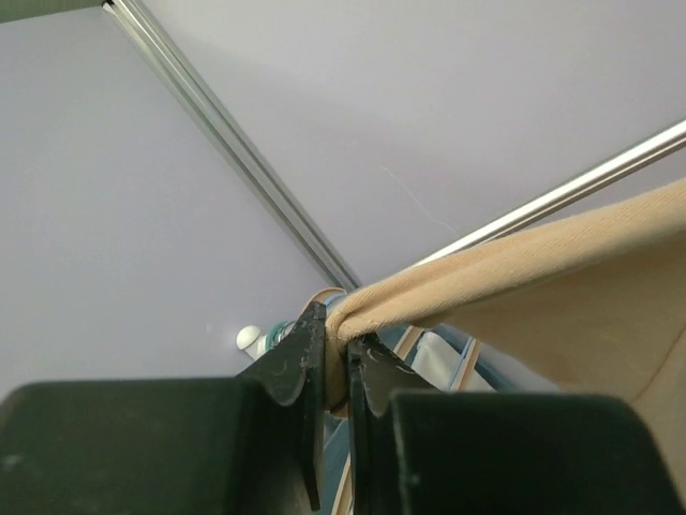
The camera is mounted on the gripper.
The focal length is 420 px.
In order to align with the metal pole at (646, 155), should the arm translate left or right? Right
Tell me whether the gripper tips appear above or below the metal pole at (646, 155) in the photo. Below
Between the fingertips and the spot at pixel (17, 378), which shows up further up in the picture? The fingertips
